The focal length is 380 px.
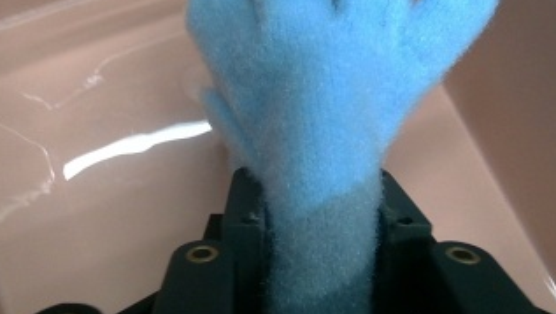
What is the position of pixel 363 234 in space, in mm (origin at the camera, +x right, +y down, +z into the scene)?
(17, 16, 76)

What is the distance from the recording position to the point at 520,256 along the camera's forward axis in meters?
0.157

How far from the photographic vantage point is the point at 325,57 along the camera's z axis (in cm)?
8.6

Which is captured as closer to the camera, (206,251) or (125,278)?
(206,251)

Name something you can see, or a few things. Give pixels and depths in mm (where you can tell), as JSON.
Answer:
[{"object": "clear pinkish bin", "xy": [34, 178]}, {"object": "fluffy blue glove", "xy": [323, 92], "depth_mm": 84}]

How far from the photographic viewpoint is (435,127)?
16.7 centimetres

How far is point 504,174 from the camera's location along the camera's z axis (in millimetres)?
162

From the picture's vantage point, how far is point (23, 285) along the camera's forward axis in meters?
0.141

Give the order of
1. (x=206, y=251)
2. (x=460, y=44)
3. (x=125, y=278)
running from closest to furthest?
(x=206, y=251)
(x=460, y=44)
(x=125, y=278)

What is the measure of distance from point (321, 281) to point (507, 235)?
122mm

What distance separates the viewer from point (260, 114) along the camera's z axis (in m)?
0.094

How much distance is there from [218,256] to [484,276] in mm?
47

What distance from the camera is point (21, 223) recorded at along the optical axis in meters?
0.146

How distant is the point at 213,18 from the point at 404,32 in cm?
4.7

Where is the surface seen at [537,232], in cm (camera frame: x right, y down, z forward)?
(10.8, 3.1, 15.6)

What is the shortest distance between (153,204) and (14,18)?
0.100 m

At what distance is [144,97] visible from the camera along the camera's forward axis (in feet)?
0.524

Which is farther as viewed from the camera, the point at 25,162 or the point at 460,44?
the point at 25,162
